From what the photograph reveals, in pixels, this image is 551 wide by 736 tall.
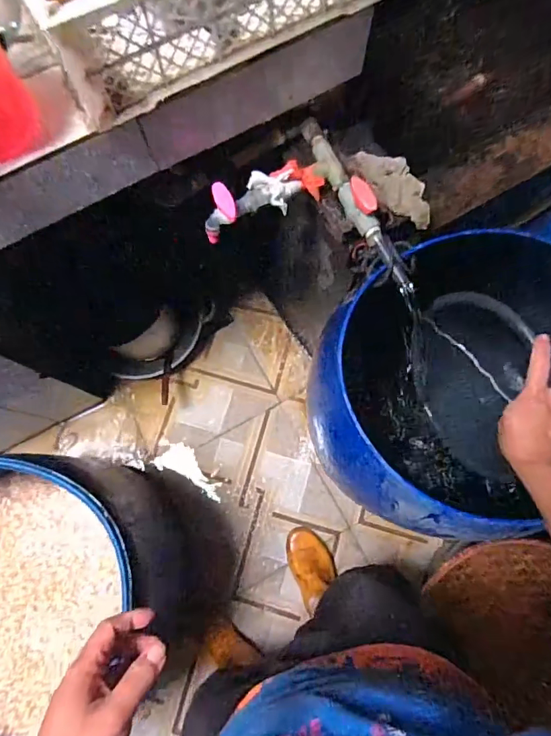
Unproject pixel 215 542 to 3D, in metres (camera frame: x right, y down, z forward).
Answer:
(-0.168, 0.487, 1.281)

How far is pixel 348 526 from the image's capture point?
4.166 feet

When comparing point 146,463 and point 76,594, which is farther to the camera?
point 146,463

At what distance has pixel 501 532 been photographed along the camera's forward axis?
23.38 inches

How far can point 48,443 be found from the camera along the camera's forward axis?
126.5 cm

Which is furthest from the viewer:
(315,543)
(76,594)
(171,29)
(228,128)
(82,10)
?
(315,543)

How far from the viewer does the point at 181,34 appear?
48.9cm

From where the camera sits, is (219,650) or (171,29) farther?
(219,650)

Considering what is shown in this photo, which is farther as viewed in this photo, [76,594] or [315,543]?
[315,543]

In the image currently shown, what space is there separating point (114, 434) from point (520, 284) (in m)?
1.085

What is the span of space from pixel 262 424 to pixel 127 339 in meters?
0.458

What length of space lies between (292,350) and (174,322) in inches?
14.12

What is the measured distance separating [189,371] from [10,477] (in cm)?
52.9

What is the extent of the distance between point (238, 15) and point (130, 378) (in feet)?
3.283

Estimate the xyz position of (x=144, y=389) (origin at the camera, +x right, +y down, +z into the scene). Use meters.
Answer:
(-0.384, 0.064, 1.340)

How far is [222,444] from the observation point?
53.02 inches

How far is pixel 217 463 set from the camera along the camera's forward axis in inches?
52.70

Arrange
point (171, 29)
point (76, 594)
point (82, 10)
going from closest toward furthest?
1. point (82, 10)
2. point (171, 29)
3. point (76, 594)

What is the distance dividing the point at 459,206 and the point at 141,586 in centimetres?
116.6

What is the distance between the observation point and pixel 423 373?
33.76 inches

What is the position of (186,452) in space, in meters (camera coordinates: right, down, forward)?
(-0.261, 0.247, 1.342)

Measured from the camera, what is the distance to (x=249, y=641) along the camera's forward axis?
3.881ft

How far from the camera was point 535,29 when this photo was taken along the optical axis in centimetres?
135.2
